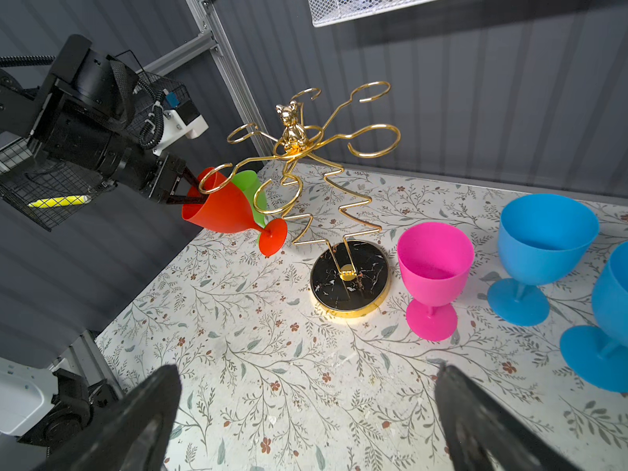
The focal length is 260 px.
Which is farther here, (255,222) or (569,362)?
(255,222)

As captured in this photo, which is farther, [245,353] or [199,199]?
[245,353]

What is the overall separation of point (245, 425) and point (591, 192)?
2.375ft

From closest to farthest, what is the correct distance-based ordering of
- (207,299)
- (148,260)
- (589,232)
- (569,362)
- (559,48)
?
(589,232), (569,362), (559,48), (207,299), (148,260)

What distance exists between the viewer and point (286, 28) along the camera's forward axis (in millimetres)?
616

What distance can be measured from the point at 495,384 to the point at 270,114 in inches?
33.22

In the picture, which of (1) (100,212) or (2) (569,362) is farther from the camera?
(1) (100,212)

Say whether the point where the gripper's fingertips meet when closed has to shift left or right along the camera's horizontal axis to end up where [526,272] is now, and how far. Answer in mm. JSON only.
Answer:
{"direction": "right", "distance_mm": 251}

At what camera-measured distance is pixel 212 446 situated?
41.0 centimetres

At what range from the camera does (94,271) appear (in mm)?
659

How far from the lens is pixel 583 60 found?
39.1 centimetres

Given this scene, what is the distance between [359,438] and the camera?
0.362 metres

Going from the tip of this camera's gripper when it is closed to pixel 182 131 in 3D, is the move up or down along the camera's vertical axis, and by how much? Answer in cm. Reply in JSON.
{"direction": "up", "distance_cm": 18.8}

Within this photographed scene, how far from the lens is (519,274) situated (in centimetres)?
32.5

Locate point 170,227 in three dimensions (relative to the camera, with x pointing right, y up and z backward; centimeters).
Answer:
(-43.1, 2.4, -77.9)

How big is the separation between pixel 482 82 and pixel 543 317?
0.380 metres

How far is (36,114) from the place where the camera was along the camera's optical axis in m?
0.252

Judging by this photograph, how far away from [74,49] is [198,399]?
49.7 cm

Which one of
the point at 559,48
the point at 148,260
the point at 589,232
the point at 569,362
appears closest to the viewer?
the point at 589,232

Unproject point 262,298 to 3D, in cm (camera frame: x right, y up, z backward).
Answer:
(-11.1, -12.4, -56.1)

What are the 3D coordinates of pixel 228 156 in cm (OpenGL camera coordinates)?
(-28.9, 24.8, -87.4)

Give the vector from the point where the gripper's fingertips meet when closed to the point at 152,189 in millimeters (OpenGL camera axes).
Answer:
(-208, 105, -243)

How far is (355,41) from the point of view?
0.548 metres

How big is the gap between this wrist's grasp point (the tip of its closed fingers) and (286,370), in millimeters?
393

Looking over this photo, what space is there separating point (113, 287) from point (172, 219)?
8.88 inches

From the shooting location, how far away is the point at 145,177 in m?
0.346

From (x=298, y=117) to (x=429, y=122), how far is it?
1.311 ft
